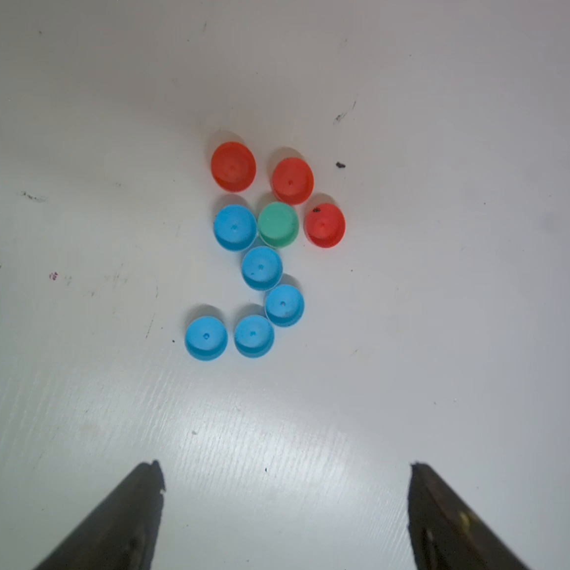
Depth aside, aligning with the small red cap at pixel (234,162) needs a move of 29mm left and 64mm up.
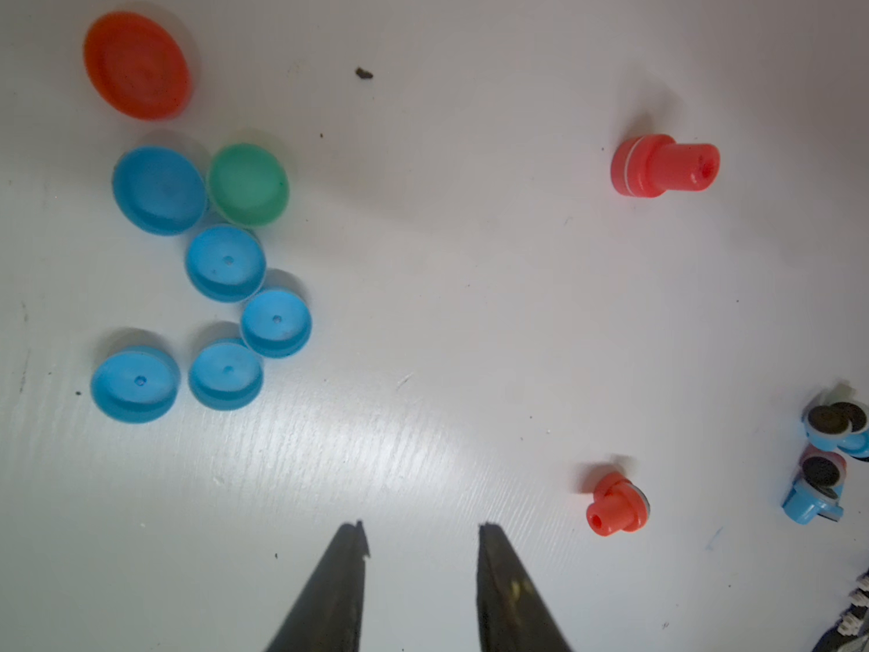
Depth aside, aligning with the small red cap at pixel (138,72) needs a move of 87mm left and 98mm up.
